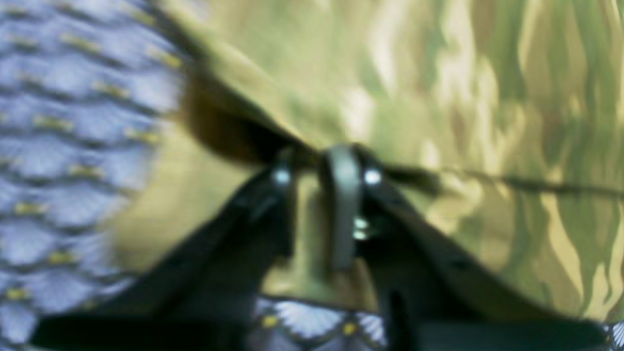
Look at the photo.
- What's the distance to the surface at [617, 221] from the camera position? I need it in centimetres.
- 15.1 cm
- Can you estimate how far the surface at [101, 293] is from the surface at [540, 125]? I need it in centimetres.
- 24.8 cm
- camera to the surface at [372, 103] distance pls
I need it in centimetres.
- 14.4 cm
- I want to know how far the surface at [532, 99] is from the camera. I need it in centimetres.
- 15.2 cm
- distance from camera to the surface at [101, 293]? I need it in centimetres.
- 13.2 cm
- How far away does the surface at [376, 99] sit from the point where this was shot? I need it in centimetres.
- 14.5 cm
- At what distance from the camera does the surface at [540, 125] appear? I need it in centimetres.
- 15.1 cm
- Please tell me the depth of the surface at [20, 65] as seen from the camera. I need it in centimetres.
- 13.9 cm
